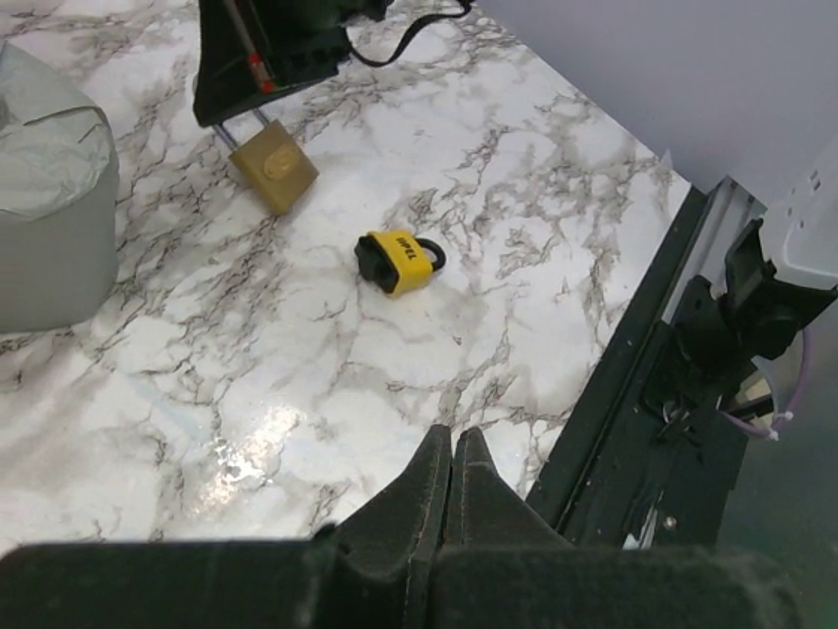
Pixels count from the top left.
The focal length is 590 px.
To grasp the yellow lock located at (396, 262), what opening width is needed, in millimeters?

60 mm

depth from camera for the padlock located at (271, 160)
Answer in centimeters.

41.4 cm

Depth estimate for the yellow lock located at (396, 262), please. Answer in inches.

16.8 in

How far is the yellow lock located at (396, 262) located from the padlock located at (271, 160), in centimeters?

11.4 cm

